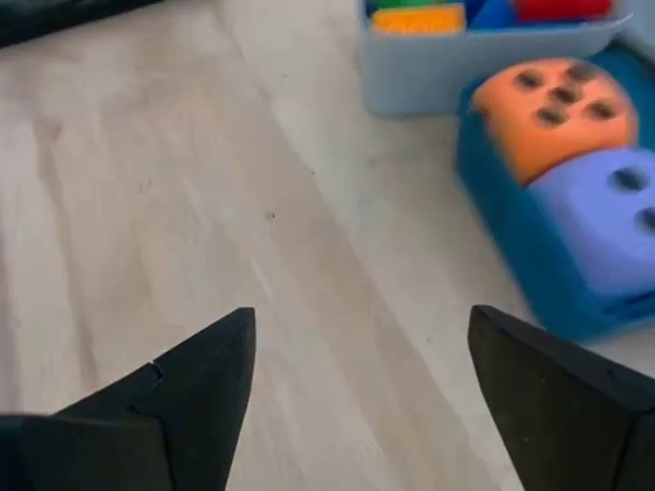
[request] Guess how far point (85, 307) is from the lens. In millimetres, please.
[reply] Its depth is about 297mm.
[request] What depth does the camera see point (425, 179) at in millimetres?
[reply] It's 349mm away.
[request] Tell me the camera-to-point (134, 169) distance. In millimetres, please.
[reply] 360mm, roughly.
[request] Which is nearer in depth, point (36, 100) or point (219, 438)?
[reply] Pretty sure it's point (219, 438).
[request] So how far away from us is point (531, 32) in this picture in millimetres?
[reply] Roughly 315mm from the viewpoint.
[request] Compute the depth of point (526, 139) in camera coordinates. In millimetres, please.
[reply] About 263mm from the camera.
